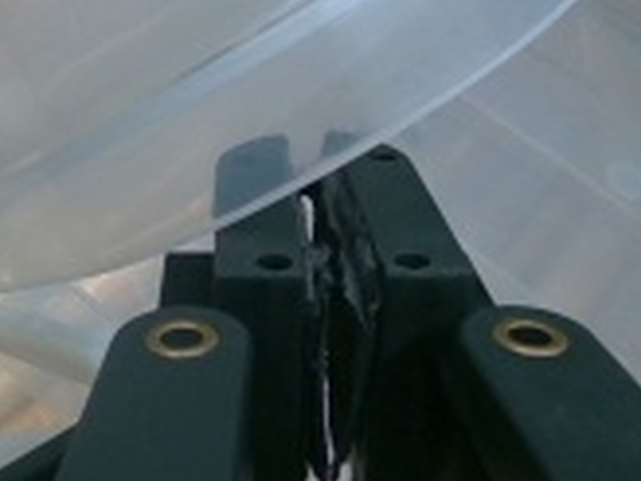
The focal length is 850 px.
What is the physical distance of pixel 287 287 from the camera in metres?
0.087

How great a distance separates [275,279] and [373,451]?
21mm

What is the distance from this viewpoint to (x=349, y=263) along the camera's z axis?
9.6cm

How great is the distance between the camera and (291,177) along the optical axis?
0.103m

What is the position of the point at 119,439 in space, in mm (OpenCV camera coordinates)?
(-15, 15, 63)

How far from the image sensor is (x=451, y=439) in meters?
0.084

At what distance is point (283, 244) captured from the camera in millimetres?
94

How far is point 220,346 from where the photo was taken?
0.249ft

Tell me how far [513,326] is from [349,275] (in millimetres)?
21

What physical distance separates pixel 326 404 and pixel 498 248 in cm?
30.7

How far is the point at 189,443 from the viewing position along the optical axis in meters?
0.063

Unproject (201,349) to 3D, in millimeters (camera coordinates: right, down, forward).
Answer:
(-11, 10, 76)

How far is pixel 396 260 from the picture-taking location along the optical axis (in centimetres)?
8.8

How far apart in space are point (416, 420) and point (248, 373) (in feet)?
0.077

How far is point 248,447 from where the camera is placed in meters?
0.068

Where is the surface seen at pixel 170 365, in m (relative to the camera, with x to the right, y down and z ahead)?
(-0.013, 0.011, 0.073)
